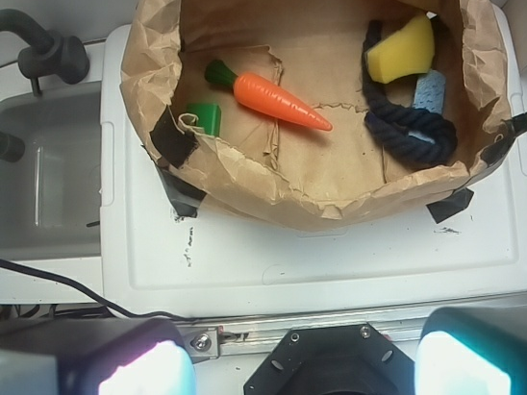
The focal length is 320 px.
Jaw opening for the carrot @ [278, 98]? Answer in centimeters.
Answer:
2.8
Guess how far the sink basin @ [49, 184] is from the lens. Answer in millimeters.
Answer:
328
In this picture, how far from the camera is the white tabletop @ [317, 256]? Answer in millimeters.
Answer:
293
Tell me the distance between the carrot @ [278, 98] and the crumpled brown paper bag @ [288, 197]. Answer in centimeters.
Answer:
14.2
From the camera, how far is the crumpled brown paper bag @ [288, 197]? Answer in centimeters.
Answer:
17.1
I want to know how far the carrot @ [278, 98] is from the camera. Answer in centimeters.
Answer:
27.5
